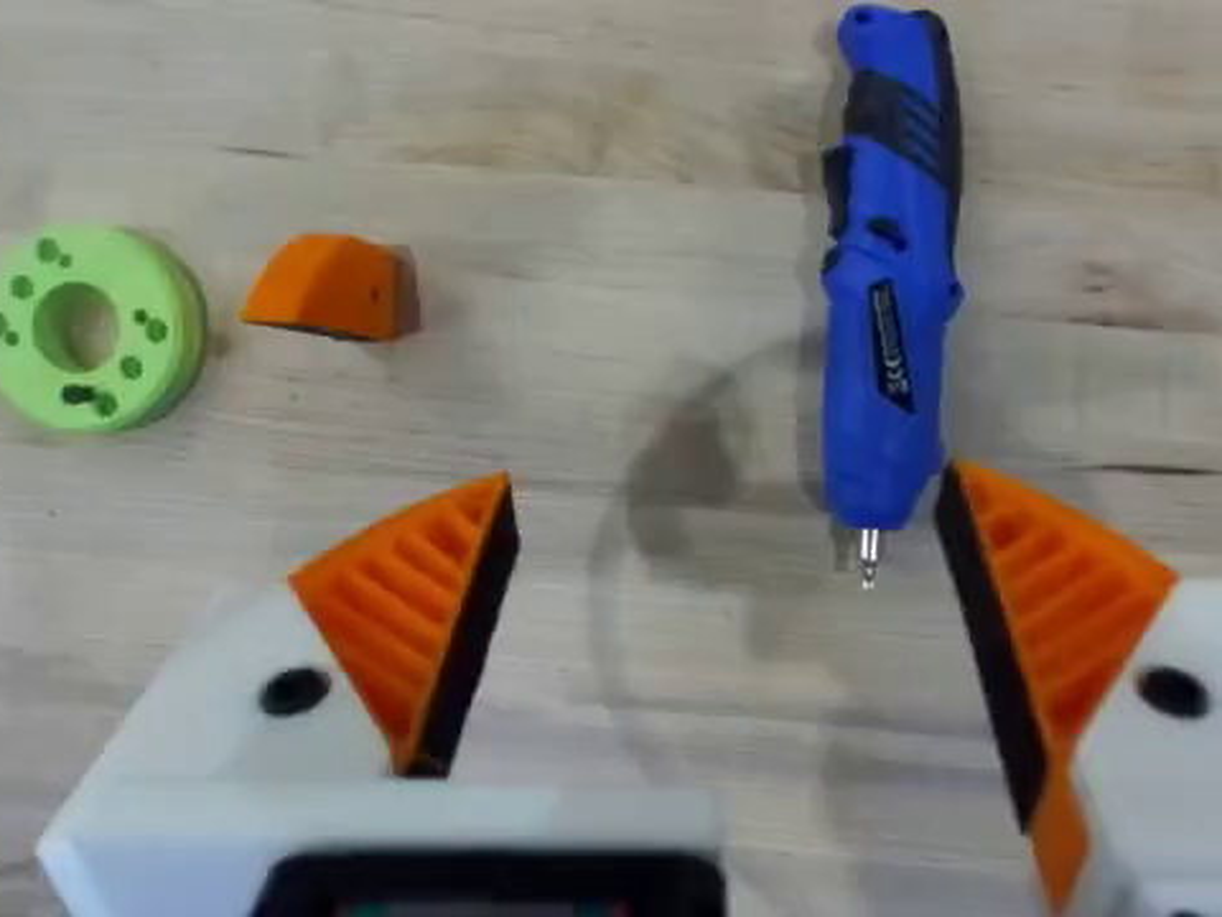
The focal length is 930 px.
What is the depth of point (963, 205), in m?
0.394
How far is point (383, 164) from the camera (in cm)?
40.4
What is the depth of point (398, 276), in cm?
40.4
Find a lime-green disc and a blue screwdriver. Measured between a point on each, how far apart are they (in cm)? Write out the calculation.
Lime-green disc: pixel (75, 266), depth ~ 39.2 cm
Blue screwdriver: pixel (889, 166), depth ~ 35.7 cm
Difference in the image plane ~ 33.8 cm
Depth difference = 39.2 - 35.7 = 3.5 cm
Straight-line distance = sqrt(difference in the image plane**2 + depth difference**2) = sqrt(33.8**2 + 3.5**2) = 34.0 cm
